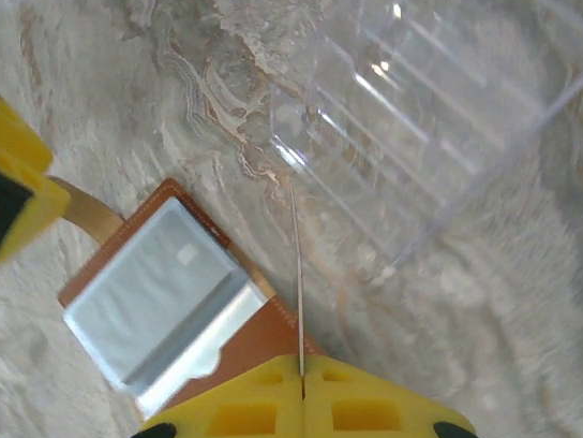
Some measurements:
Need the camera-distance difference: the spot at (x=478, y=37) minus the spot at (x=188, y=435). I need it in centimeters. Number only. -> 16.8
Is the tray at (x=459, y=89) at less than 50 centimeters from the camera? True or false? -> true
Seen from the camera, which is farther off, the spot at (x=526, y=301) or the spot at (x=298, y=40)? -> spot at (x=298, y=40)
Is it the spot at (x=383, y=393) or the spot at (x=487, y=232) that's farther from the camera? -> spot at (x=487, y=232)
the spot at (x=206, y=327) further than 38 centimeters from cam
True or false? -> false
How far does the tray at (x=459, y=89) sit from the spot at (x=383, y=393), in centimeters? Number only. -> 20.1
